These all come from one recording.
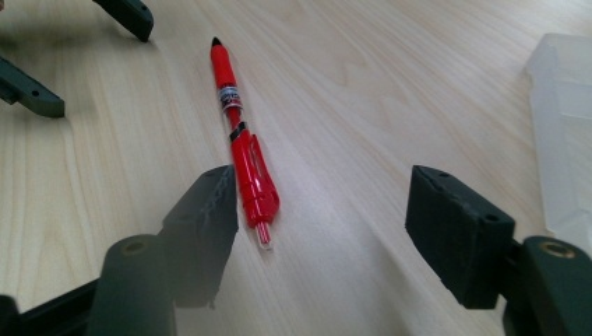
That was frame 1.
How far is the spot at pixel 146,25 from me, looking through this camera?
Close to 20.0 centimeters.
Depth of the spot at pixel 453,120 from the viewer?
I'd say 16.2 centimeters.
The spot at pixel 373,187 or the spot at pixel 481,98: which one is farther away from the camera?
That would be the spot at pixel 481,98.
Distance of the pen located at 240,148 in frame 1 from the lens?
The pen located at 240,148 in frame 1 sits about 14.8 centimeters away.
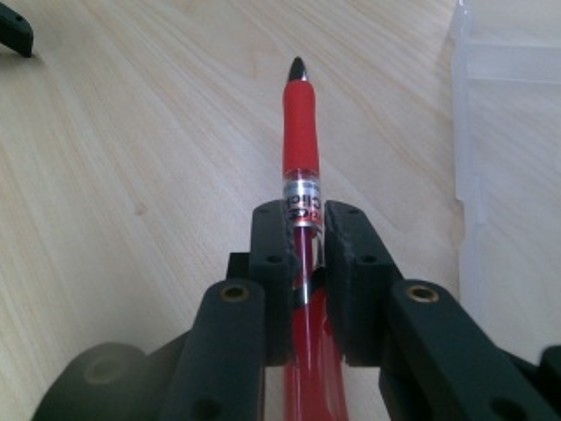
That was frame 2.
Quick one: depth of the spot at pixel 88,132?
It's about 19.3 centimeters away.
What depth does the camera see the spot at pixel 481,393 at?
4.8 centimeters, roughly.
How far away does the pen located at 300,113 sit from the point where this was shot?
12.0 centimeters from the camera.
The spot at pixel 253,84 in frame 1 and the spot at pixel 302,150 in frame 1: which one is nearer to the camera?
The spot at pixel 302,150 in frame 1 is closer.
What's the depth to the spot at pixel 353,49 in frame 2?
Its depth is about 21.0 centimeters.
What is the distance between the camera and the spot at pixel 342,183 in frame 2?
16.7 centimeters or so.
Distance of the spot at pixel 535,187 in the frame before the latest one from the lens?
13.7 centimeters or so.
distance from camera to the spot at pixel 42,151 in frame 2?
Depth: 18.9 centimeters.
